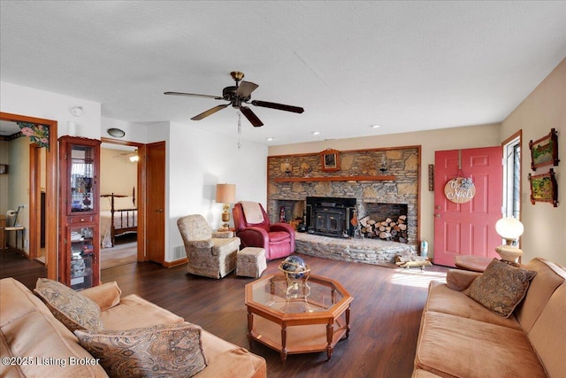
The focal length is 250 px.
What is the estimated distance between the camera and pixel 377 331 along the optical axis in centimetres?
237

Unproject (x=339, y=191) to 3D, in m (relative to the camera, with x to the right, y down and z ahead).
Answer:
(1.24, 0.06, 5.54)

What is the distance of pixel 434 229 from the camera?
14.8 feet

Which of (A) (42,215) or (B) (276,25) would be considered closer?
(B) (276,25)

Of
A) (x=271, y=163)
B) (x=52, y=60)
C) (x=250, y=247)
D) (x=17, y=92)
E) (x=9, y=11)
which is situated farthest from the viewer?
(x=271, y=163)

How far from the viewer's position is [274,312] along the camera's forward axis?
78.3 inches

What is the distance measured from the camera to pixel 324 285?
2.68 metres

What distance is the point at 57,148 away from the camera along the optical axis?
9.94ft

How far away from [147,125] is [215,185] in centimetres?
163

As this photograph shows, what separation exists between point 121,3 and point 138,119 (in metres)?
2.95

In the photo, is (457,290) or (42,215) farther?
(42,215)

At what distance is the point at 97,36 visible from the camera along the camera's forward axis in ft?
6.04

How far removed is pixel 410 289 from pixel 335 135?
123 inches

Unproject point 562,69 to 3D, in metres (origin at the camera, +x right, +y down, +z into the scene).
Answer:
(2.36, -1.01, 2.12)

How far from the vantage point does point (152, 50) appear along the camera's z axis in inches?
79.5

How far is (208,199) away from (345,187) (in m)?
2.90

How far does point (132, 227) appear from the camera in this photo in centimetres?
619

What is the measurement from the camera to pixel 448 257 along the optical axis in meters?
4.31

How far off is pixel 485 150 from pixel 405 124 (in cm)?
128

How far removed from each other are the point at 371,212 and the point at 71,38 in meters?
5.28

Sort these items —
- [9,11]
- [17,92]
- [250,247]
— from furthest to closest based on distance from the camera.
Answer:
[250,247], [17,92], [9,11]

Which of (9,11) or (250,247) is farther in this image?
(250,247)

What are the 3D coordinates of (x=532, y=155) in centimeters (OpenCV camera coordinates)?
(265, -36, 266)
